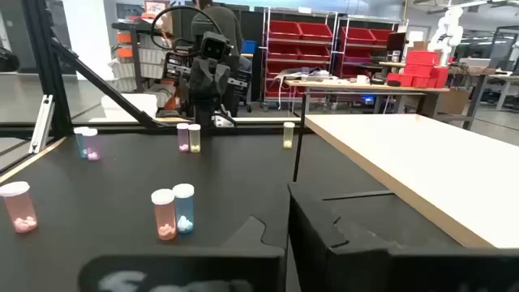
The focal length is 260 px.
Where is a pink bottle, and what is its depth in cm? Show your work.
Pixel: (15, 190)
Opposite edges: (13, 182), (23, 232)
Size in the image = sqrt((23 - 13)^2 + (232 - 182)^2) = 51 px
Actual size: about 6.6 cm
Distance from the camera = focal length * actual size / size in the image = 260 * 6.6 / 51 = 33.6 cm
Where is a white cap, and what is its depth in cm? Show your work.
Pixel: (182, 190)
Opposite edges: (173, 193), (193, 188)
Size in the image = sqrt((193 - 173)^2 + (193 - 188)^2) = 21 px
Actual size: about 2.5 cm
Distance from the camera = focal length * actual size / size in the image = 260 * 2.5 / 21 = 31.0 cm
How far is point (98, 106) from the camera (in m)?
3.90
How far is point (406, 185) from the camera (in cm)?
19.4
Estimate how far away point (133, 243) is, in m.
0.33
